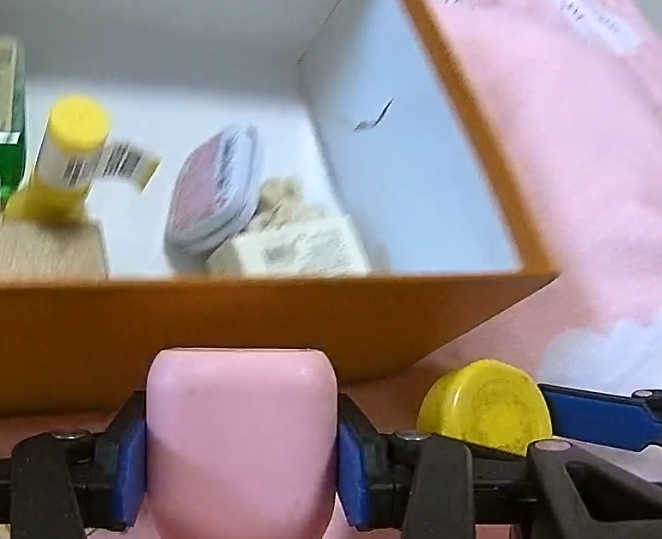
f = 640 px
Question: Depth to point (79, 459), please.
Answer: 10.0 cm

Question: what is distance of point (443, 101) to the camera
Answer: 30.6 cm

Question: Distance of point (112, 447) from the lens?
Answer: 10.4 cm

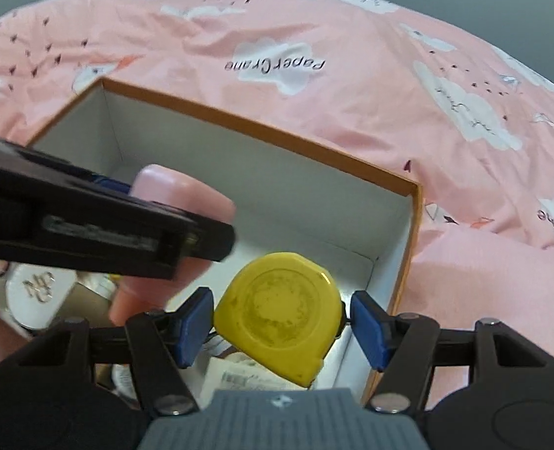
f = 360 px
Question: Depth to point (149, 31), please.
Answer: 57.7 cm

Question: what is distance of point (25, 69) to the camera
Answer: 45.5 cm

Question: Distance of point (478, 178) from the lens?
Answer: 45.0 cm

